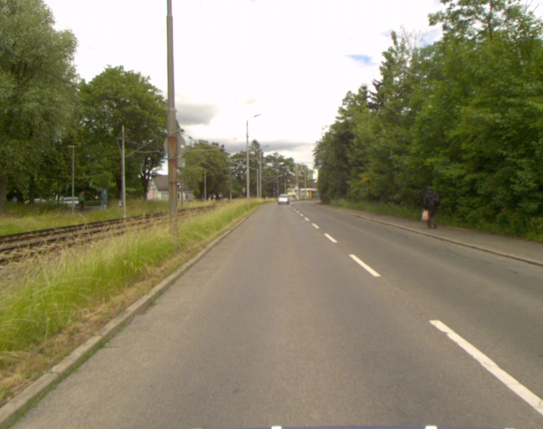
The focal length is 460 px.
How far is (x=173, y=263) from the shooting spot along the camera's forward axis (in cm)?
1053

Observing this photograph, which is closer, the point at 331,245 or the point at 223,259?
the point at 223,259

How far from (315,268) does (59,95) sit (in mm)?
31284

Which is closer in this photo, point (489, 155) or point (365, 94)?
point (489, 155)

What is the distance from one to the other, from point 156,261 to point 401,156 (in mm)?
21651

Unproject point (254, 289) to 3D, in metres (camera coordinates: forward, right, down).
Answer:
(8.09, -0.31, 1.31)

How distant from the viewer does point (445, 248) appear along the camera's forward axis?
44.8ft

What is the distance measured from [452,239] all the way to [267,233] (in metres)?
7.17

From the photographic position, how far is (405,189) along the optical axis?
24.8m

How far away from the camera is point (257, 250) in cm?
1340

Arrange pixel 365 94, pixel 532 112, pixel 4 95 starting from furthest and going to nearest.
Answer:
pixel 365 94 > pixel 4 95 > pixel 532 112

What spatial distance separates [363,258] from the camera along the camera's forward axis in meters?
11.6

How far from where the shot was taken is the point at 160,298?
7.28 m

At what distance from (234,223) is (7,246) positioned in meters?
9.93

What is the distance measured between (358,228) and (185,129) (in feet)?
156

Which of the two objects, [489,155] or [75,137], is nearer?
[489,155]

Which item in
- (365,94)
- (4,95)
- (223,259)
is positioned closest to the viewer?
(223,259)

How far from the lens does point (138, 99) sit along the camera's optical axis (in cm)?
4969

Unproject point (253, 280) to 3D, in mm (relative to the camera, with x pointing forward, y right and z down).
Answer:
(9000, -361, 1275)

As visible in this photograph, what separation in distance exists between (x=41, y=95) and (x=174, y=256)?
2930 centimetres

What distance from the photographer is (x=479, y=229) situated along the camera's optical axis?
16.6 m

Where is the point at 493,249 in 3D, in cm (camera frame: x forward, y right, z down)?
(1272, 617, 97)

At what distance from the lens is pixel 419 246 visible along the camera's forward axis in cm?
1424
